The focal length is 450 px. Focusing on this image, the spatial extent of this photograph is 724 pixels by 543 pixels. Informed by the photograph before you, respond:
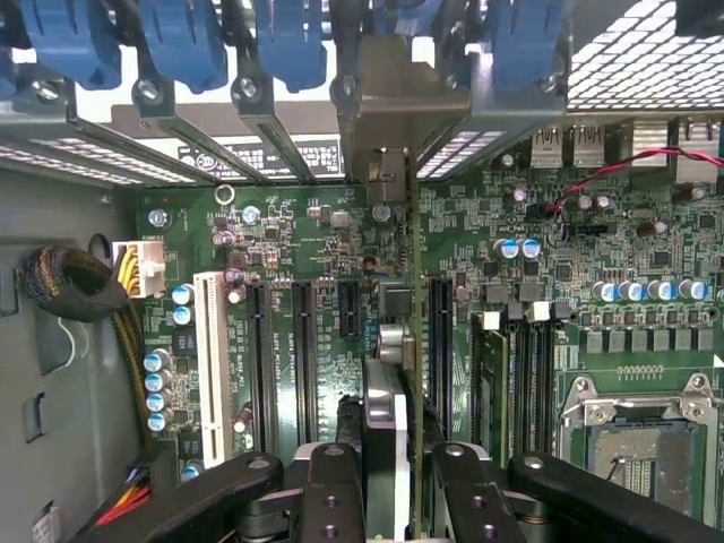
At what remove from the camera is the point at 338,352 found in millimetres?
205

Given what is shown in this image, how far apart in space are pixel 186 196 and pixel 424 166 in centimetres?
10.7

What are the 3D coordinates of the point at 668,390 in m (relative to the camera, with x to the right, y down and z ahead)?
(0.145, 0.054, 0.208)

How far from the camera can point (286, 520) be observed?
0.09 metres

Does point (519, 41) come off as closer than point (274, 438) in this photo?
Yes

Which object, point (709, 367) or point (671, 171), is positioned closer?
point (671, 171)

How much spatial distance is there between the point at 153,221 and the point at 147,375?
7.0 cm

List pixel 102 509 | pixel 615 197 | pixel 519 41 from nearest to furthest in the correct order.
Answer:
pixel 519 41, pixel 102 509, pixel 615 197

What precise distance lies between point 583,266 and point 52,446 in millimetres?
224

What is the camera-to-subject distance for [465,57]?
0.09 metres

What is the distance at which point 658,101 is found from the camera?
153mm

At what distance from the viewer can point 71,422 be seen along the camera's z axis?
0.16 m

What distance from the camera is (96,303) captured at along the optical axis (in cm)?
15.0

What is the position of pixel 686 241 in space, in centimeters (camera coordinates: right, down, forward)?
(15.0, -1.6, 20.3)

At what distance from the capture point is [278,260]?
20.1cm

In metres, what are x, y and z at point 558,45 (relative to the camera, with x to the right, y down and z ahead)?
(0.040, -0.047, 0.089)

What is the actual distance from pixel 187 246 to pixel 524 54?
0.16 metres

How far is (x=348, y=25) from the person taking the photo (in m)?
0.08

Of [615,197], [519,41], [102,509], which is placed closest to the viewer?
[519,41]

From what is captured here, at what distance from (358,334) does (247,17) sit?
14.0cm

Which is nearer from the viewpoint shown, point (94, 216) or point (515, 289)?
point (94, 216)

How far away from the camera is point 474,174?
7.84 inches

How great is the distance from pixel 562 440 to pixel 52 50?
231 millimetres
